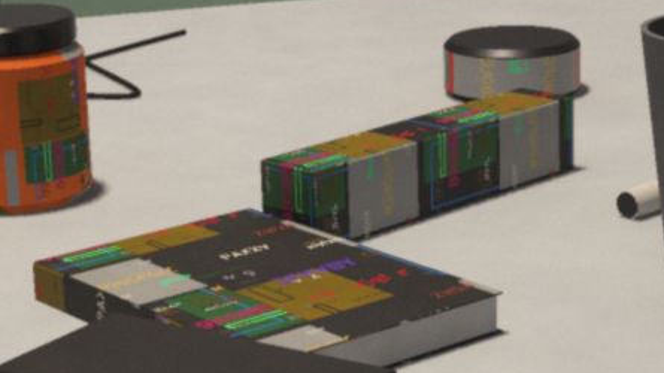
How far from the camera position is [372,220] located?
99.9 cm

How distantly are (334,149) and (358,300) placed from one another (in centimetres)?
16.5

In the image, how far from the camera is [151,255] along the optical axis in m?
0.921

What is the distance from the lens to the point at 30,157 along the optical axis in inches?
41.23

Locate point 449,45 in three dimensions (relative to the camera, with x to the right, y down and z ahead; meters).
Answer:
(0.073, -0.087, 1.271)

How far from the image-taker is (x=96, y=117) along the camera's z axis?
1260mm

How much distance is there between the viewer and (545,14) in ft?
5.026

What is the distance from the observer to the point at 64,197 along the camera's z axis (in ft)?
3.489

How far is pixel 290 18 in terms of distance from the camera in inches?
60.94

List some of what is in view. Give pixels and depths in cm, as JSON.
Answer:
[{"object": "book", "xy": [273, 290], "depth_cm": 86.9}, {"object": "box", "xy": [421, 164], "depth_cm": 101.8}]

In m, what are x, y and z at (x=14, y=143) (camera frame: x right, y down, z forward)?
(-0.162, -0.022, 1.043)

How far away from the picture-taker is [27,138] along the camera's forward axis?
1044 mm
